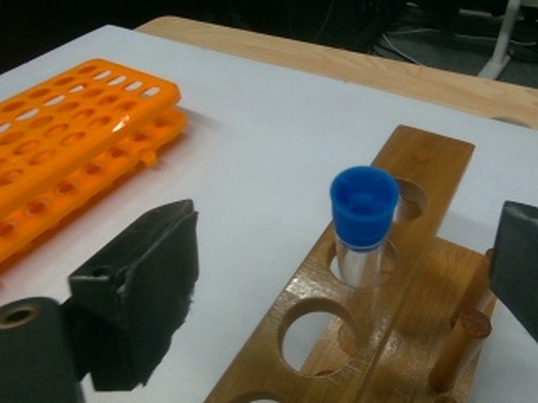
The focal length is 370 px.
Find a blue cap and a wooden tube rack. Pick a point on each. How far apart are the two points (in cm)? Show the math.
Blue cap: at (363, 188), depth: about 9.0 cm
Wooden tube rack: at (374, 356), depth: about 10.1 cm
Offset across the image: about 4.6 cm
Depth offset = 10.1 - 9.0 = 1.1 cm
Straight-line distance = sqrt(offset across the image^2 + depth offset^2) = sqrt(4.6^2 + 1.1^2) = 4.7 cm
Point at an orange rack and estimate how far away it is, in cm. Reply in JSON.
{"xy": [44, 150], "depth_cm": 24.7}
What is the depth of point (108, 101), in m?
0.294
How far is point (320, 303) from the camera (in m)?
0.115
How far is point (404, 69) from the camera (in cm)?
40.9
